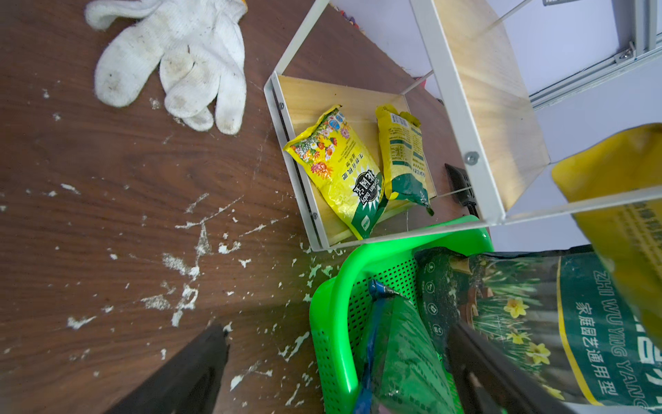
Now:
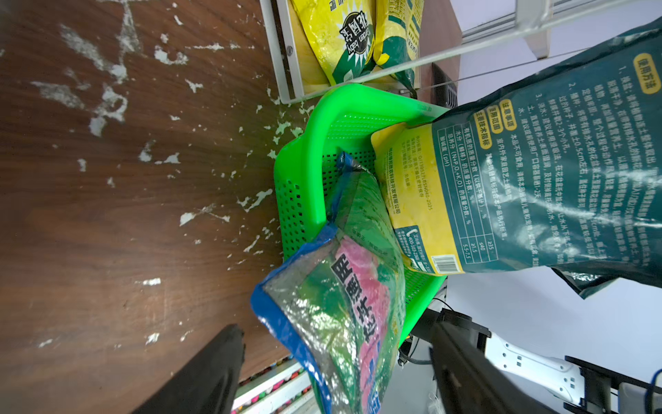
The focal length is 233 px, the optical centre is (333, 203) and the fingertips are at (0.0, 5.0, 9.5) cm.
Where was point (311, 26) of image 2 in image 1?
[330, 196]
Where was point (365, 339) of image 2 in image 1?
out of view
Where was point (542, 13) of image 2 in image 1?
[501, 215]
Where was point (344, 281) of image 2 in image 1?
out of view
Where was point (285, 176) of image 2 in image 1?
[318, 324]
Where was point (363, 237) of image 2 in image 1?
[402, 390]
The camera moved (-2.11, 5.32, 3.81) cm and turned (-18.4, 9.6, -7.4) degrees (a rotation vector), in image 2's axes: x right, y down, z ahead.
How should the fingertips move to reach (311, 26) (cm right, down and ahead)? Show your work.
In image 1: (330, 196)
Lens distortion: small, but non-square pixels can throw off triangulation
Depth by eye ≈ 20.7 cm
Right of the camera ≈ -2.0 cm
Down from the camera ≈ -14.8 cm
Offset = (right, down, depth) − fingertips = (-2.0, -14.8, 20.7) − (0.0, 5.0, 9.5) = (-2.0, -19.8, 11.2) cm
Would the fingertips close on that exact spot? no
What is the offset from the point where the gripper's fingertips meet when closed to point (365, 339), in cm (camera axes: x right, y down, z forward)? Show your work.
In image 1: out of view, so can't triangulate
Depth by eye ≈ 13.8 cm
Right of the camera ≈ 1.9 cm
Down from the camera ≈ 7.5 cm
Offset = (right, down, depth) − fingertips = (1.9, 7.5, 13.8) − (0.0, 5.0, 9.5) = (1.9, 2.5, 4.3) cm
Would the fingertips close on that exact spot? no
